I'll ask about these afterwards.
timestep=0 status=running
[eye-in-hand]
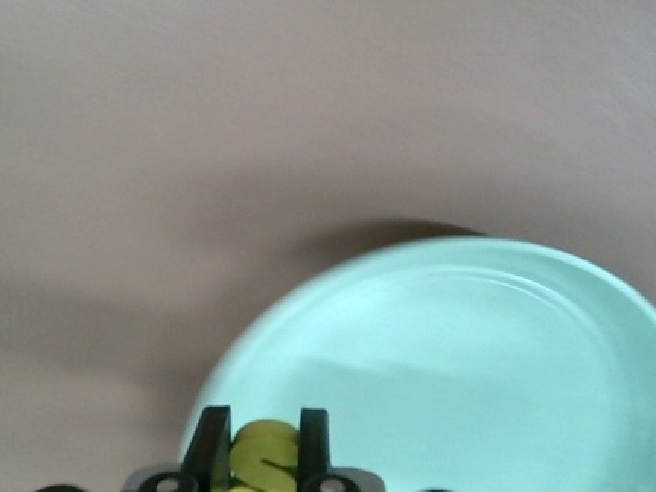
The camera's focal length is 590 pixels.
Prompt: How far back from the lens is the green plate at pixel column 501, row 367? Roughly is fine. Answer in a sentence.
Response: It's 24 centimetres away.

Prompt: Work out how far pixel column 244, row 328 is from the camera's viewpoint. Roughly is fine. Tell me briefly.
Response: About 23 centimetres from the camera.

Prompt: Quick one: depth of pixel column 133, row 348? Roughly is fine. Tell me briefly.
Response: Approximately 23 centimetres.

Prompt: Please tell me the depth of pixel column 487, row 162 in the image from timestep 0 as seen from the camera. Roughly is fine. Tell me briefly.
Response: Roughly 22 centimetres from the viewpoint.

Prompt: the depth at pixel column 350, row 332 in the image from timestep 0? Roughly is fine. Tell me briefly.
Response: Approximately 23 centimetres.

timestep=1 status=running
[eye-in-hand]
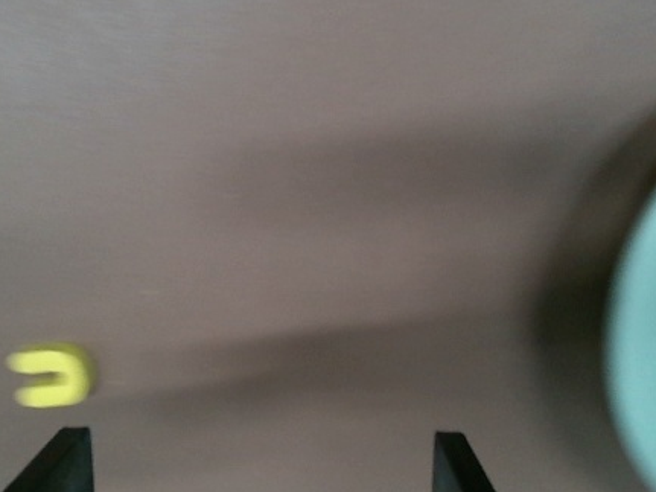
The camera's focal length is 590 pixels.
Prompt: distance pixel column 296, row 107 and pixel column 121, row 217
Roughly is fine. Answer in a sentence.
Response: I'd say 8 centimetres.

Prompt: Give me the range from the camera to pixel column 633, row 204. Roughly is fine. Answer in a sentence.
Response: It's about 22 centimetres away.

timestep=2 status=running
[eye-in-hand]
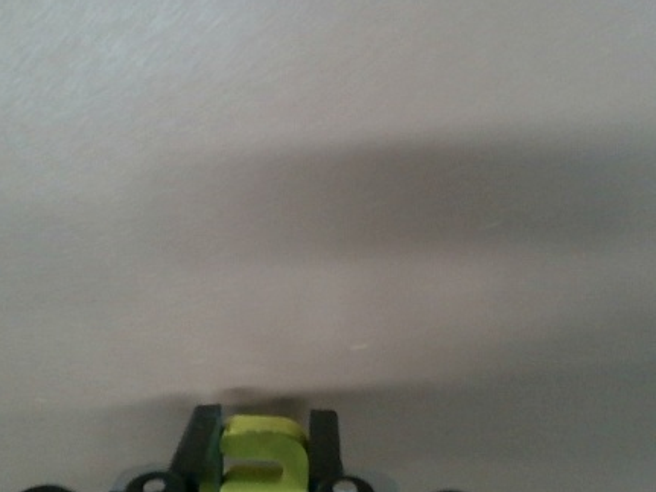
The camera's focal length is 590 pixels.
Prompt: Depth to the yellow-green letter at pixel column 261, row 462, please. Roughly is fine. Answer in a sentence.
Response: It's 16 centimetres away.

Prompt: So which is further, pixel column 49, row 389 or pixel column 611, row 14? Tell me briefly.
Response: Probably pixel column 49, row 389.

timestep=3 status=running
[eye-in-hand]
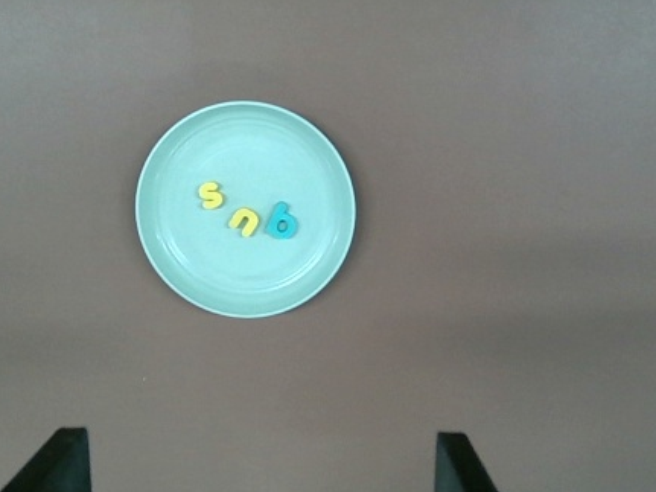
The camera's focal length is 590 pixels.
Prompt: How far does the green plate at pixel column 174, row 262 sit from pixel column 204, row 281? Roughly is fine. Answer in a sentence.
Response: I get 3 centimetres.

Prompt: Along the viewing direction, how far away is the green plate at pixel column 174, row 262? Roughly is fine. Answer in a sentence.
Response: That's 55 centimetres.

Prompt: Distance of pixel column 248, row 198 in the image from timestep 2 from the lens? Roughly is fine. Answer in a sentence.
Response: It's about 16 centimetres away.

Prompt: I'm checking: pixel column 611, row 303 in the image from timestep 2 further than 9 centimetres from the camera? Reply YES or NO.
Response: YES

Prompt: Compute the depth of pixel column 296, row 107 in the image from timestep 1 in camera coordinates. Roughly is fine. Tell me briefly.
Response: Roughly 21 centimetres.

